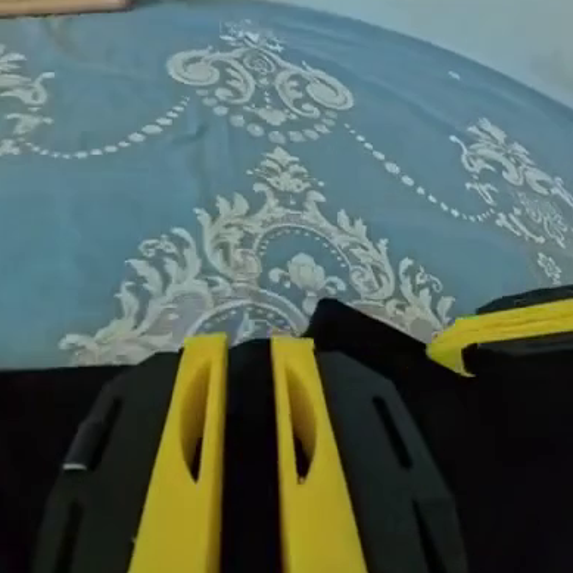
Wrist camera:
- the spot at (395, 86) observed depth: 0.740 meters
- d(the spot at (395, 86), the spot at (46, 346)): 0.732 meters
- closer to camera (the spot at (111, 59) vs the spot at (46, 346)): the spot at (46, 346)
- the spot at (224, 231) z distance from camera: 0.421 meters
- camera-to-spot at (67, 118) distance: 0.477 meters
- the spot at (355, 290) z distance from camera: 0.426 meters
